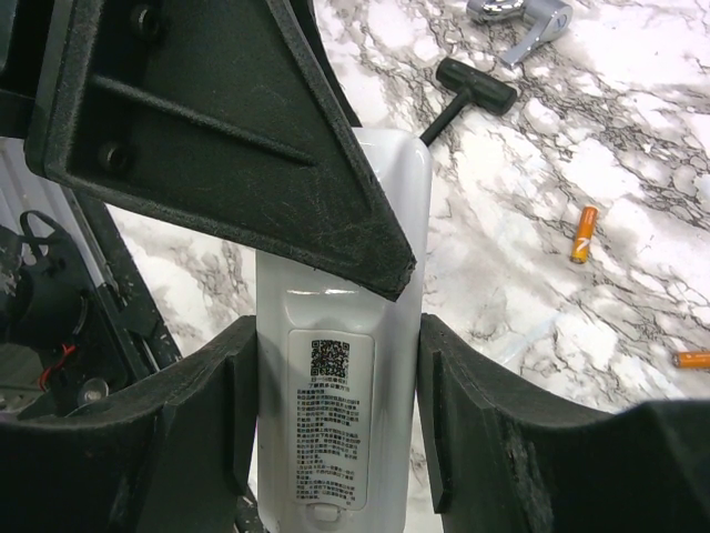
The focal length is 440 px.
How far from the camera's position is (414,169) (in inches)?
4.69

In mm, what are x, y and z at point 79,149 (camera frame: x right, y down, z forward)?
(-59, -25, 91)

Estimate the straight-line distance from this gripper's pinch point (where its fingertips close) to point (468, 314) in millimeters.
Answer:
196

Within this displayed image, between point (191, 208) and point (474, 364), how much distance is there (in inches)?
2.88

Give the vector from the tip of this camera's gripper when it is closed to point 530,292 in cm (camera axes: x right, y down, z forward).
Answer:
(13.3, -0.2, 16.9)

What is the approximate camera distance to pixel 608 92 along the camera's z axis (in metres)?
0.358

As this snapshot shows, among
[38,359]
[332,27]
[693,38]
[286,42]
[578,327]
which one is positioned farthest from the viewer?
[332,27]

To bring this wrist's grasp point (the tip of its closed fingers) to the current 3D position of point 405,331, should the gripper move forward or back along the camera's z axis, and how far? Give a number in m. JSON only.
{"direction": "back", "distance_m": 0.025}

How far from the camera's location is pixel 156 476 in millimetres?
66

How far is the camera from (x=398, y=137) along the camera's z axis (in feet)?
0.387

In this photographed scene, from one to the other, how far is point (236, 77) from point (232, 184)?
0.93 inches

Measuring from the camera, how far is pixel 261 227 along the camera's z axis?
0.103 metres

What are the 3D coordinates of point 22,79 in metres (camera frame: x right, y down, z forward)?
(-0.069, -0.039, 0.088)

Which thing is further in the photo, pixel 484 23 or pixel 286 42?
pixel 484 23

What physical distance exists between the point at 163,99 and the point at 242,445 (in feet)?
0.286

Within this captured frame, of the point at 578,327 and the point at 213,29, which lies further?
the point at 578,327

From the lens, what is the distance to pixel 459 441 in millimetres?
87

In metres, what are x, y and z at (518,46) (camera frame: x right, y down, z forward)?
(0.143, -0.198, 0.385)

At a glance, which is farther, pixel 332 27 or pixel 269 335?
pixel 332 27

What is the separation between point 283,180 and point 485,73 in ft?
1.093

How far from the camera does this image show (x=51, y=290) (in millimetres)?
372

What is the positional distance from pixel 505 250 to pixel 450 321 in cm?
6.9

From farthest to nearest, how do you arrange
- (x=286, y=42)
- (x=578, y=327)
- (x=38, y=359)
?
1. (x=38, y=359)
2. (x=578, y=327)
3. (x=286, y=42)

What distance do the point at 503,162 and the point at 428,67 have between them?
12.8 cm

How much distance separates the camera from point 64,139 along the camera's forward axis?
0.089m

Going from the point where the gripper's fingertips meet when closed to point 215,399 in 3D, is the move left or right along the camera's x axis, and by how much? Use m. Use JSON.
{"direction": "left", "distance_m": 0.025}

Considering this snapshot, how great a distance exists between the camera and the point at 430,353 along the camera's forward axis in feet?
0.376
